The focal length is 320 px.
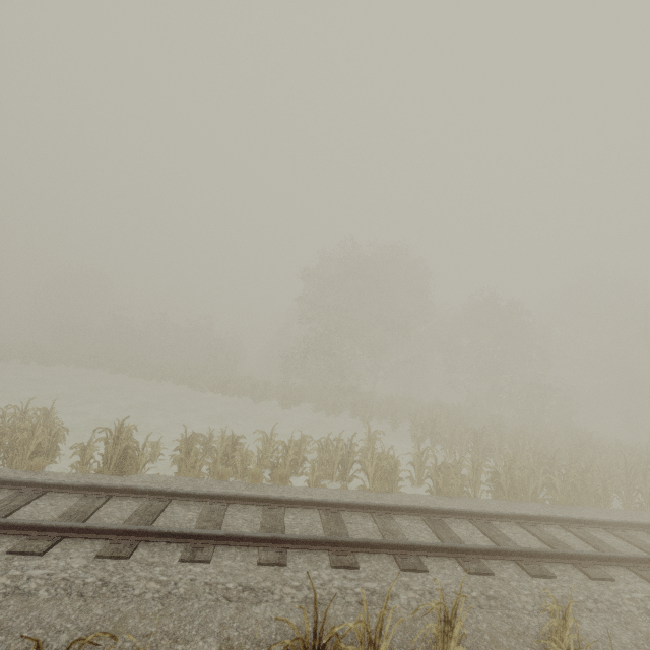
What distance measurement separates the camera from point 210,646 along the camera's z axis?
394 cm

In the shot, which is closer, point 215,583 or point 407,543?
point 215,583

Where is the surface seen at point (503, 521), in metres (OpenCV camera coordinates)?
(4.31, 4.75, 7.85)

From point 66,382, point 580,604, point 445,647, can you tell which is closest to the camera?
point 445,647

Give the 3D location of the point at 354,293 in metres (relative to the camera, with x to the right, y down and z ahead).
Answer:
(2.74, -2.93, 29.77)

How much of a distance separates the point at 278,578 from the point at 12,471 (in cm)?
726

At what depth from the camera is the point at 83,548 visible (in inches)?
202

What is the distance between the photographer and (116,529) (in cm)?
541

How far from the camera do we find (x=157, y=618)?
13.9 ft

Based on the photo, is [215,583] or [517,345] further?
[517,345]

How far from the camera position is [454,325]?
107ft

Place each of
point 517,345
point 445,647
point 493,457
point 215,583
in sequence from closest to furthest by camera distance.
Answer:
1. point 445,647
2. point 215,583
3. point 493,457
4. point 517,345

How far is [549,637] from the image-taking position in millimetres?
4719

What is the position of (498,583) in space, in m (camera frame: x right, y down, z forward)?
(2.97, 4.43, 5.57)

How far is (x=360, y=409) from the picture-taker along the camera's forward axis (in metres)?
22.4

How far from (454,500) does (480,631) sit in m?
5.02

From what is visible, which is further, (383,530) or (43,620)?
(383,530)

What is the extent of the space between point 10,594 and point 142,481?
149 inches

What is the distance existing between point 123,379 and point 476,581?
3370 cm

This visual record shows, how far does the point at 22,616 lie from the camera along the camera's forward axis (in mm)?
3998

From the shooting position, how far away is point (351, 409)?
2305 cm

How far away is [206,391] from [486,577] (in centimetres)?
2406
